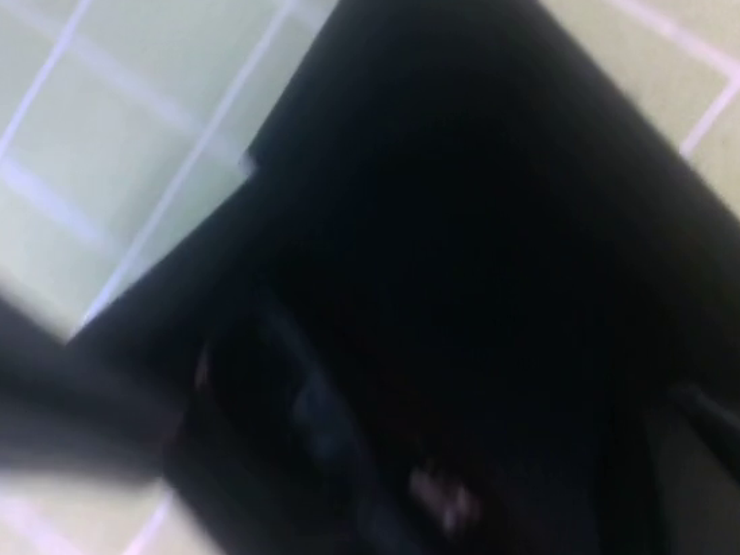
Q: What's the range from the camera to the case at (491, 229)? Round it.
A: About 19 cm
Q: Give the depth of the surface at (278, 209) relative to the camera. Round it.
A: About 21 cm
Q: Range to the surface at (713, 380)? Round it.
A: About 18 cm
